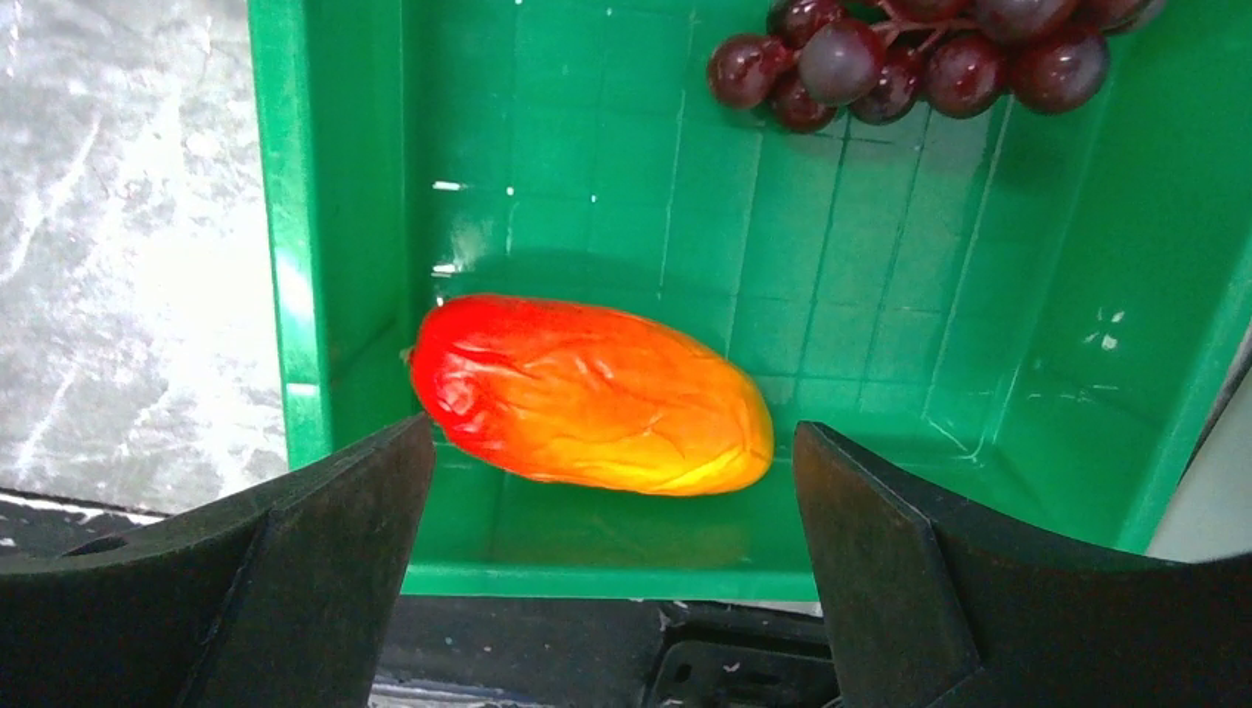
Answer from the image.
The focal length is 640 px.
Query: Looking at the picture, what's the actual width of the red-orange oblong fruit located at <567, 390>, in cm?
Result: 5.1
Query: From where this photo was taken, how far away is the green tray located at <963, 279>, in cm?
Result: 22.0
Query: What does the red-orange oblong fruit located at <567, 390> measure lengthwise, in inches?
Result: 4.1
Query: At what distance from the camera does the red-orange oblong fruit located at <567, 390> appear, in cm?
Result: 17.2
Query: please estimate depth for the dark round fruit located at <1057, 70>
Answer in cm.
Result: 15.0
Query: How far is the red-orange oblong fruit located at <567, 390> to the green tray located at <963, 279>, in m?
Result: 0.144
